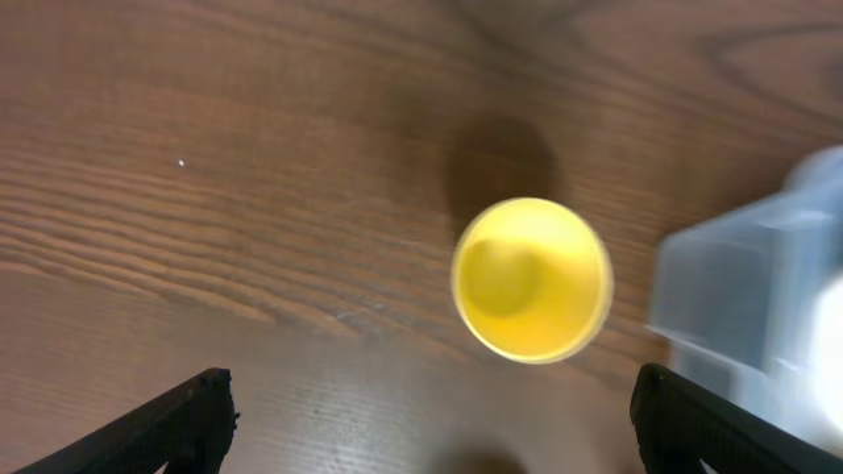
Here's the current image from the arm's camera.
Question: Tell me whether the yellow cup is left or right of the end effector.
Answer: Right

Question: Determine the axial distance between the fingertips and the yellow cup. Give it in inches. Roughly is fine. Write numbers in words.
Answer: Seven inches

